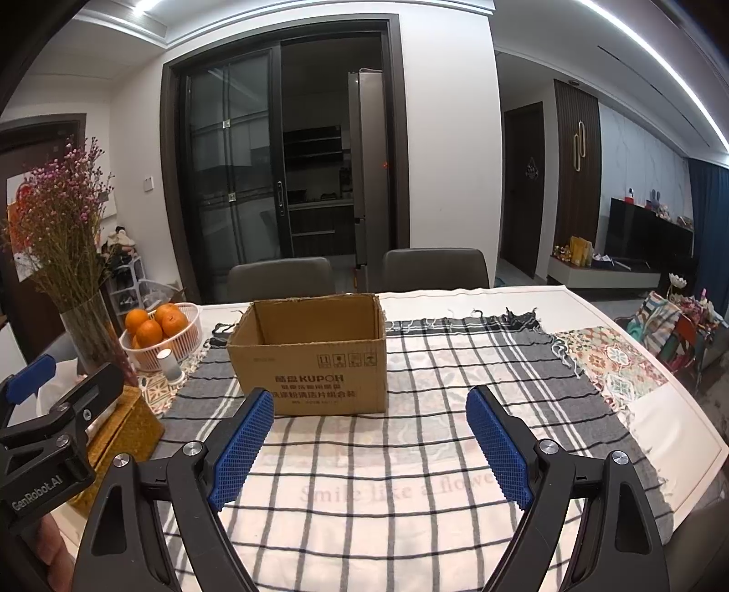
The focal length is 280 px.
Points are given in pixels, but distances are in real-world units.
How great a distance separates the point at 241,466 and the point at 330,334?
1.486 feet

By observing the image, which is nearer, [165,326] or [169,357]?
[169,357]

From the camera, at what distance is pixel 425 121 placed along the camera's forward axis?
1.280m

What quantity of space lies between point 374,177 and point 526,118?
241.2 centimetres

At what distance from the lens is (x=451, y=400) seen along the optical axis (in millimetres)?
454

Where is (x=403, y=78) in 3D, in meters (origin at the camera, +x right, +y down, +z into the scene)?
(0.195, -1.310, 1.148)

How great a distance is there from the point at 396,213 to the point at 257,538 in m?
1.630

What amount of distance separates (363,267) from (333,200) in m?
1.778

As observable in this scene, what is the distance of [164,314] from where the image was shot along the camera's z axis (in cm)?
55.2

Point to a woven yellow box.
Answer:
(123, 428)

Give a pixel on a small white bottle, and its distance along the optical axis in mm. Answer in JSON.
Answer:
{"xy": [166, 364], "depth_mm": 478}

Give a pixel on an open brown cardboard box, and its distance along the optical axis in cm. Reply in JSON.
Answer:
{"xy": [315, 355], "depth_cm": 37.5}

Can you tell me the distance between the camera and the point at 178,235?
59.86 inches

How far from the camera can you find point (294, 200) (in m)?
3.406

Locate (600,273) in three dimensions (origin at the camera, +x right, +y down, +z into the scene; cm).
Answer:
(230.2, -40.6, 207.2)

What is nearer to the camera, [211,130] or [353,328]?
[353,328]

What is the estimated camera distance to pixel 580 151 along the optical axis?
5.939ft

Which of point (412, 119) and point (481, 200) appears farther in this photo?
point (481, 200)

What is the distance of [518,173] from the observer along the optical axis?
2.889 metres

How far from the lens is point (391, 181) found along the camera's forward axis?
155.7 centimetres
